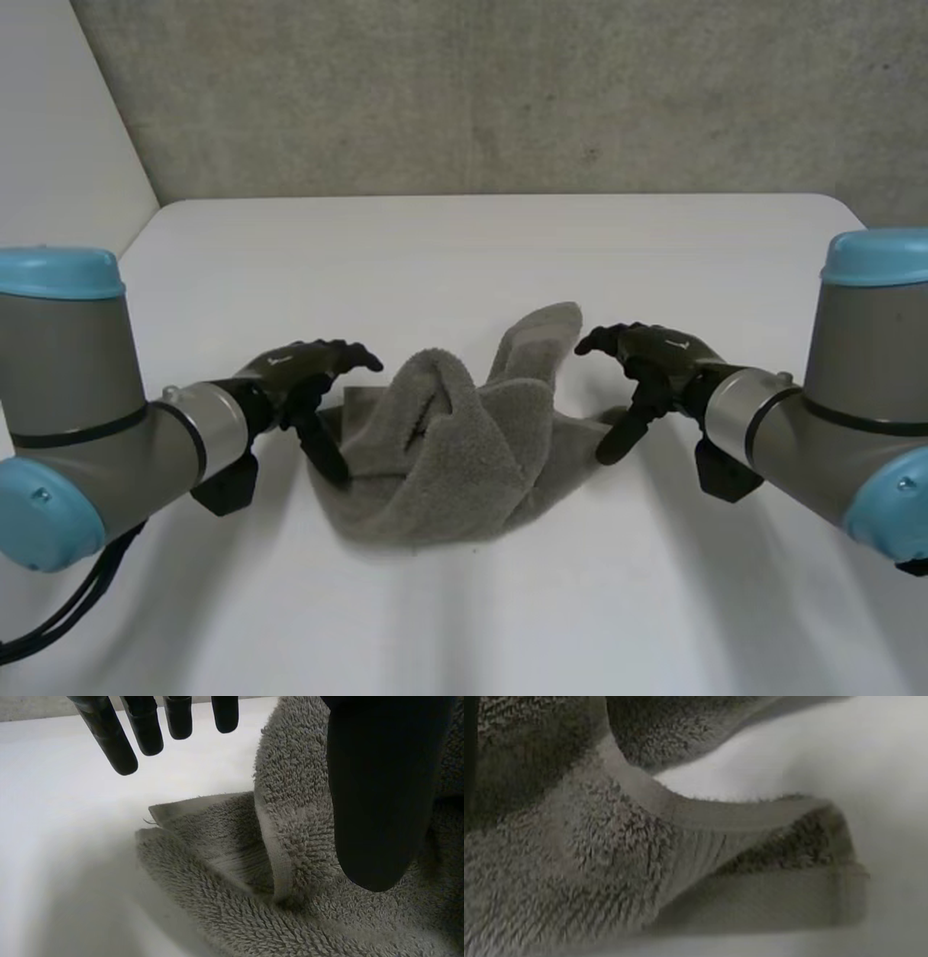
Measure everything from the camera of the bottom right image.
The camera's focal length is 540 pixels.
- Report the longest visible dimension of the doubled hem at (791, 900). (Unit: inches) Answer in a sentence.
- My estimate is 2.8 inches.
- What depth does the camera see the doubled hem at (791, 900) at, in inches? Tell me briefly.
- Roughly 7.4 inches.
